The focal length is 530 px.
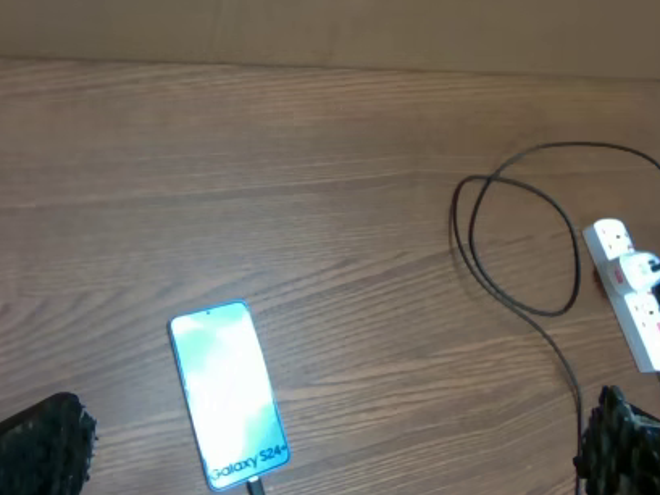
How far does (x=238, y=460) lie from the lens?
0.469 meters

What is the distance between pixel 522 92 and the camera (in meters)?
0.782

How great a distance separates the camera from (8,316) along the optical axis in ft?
1.492

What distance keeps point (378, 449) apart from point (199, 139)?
1.226 feet

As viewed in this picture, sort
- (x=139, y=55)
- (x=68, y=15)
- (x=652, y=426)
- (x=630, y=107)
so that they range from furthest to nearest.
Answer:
(x=630, y=107), (x=139, y=55), (x=68, y=15), (x=652, y=426)

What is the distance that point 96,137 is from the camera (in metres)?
0.536

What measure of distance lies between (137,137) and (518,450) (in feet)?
1.740

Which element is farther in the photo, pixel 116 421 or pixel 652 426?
pixel 116 421

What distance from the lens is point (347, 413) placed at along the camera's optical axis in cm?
52.4

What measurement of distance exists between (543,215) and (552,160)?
10.1cm

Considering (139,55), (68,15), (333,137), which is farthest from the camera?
(333,137)

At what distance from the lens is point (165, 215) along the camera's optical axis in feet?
1.745

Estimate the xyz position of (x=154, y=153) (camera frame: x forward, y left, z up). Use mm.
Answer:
(551, 183, 98)

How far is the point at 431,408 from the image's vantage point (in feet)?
1.822

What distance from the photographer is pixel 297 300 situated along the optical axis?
547 mm

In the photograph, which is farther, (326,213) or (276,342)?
(326,213)

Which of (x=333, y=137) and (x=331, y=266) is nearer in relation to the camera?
(x=331, y=266)

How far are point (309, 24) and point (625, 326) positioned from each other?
1.814ft

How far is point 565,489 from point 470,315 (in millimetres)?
216

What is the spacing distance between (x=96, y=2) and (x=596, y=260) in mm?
669

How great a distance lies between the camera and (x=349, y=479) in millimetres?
502

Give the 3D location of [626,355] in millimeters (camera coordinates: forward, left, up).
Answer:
(671, -388, -141)

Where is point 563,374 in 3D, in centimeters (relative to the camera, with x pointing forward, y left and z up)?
(62.8, -28.4, -15.5)
